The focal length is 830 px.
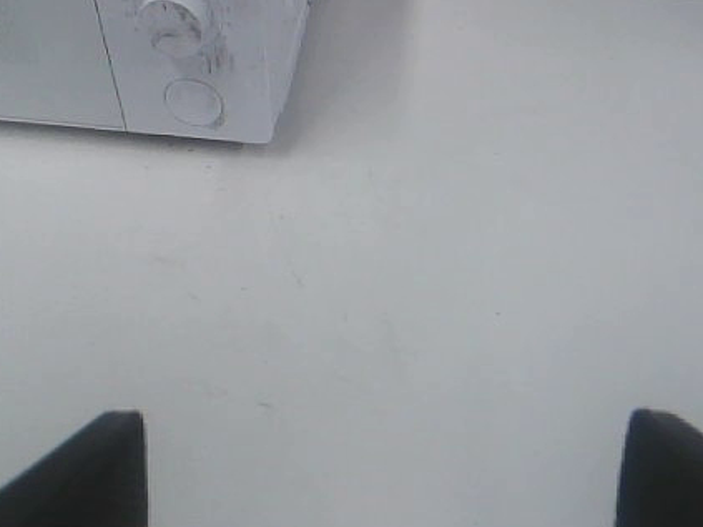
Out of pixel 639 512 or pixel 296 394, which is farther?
pixel 296 394

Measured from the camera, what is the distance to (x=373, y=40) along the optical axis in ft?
2.086

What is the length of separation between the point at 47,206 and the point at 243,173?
120 millimetres

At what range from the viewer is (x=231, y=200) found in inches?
20.56

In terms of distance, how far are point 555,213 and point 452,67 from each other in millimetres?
160

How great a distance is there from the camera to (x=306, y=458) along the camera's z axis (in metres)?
0.410

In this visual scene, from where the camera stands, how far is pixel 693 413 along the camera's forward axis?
0.429 metres

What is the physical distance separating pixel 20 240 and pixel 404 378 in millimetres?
242

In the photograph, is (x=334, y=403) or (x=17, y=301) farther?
(x=17, y=301)

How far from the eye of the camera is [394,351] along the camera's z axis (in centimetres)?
45.0

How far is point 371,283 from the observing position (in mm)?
481

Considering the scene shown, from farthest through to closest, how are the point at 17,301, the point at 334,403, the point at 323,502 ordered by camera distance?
the point at 17,301, the point at 334,403, the point at 323,502

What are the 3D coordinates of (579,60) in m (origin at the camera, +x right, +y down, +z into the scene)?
(0.174, -0.155, 0.627)

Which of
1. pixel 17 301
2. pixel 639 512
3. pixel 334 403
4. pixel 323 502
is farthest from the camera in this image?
pixel 17 301

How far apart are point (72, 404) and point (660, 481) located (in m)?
0.373

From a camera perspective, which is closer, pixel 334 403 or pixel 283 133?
pixel 334 403

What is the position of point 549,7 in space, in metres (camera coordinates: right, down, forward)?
(0.162, -0.210, 0.674)

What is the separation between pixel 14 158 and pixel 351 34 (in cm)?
26.1

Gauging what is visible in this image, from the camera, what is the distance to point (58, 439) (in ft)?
1.363

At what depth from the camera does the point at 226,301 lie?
471 mm

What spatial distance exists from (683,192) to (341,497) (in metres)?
0.307

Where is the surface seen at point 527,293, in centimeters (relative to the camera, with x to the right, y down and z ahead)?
(10.2, 1.7, 47.8)

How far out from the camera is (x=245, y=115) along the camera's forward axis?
1.690 ft
